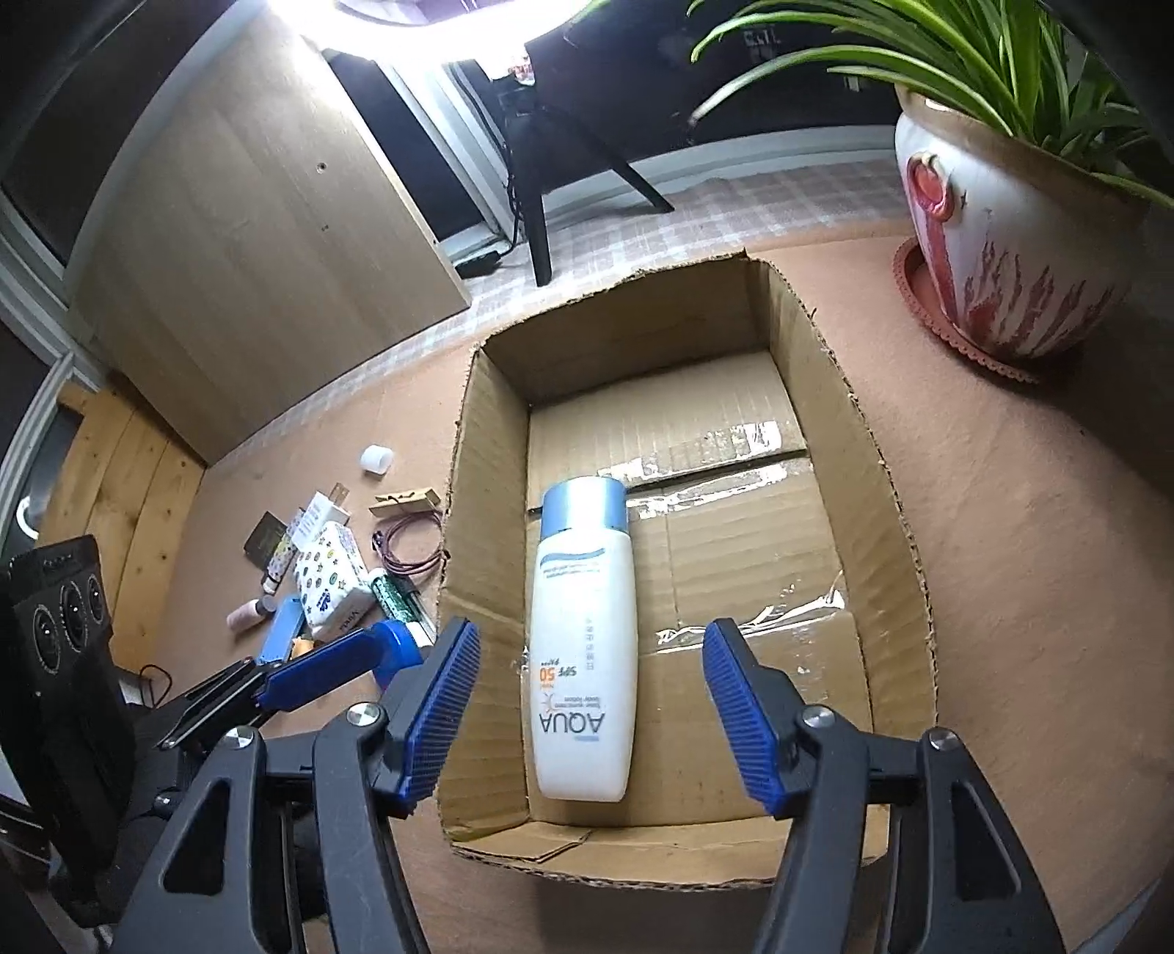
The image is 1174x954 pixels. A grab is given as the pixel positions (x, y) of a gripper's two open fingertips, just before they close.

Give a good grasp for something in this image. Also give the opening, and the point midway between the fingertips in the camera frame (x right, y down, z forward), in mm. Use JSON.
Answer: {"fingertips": [[398, 527], [409, 484]], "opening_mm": 33, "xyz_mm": [-128, -3, 294]}

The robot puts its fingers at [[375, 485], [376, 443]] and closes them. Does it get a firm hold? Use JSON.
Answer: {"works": true}

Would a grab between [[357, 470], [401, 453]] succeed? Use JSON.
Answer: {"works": true}

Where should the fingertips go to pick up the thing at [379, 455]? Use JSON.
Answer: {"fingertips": [[353, 460], [405, 463]]}

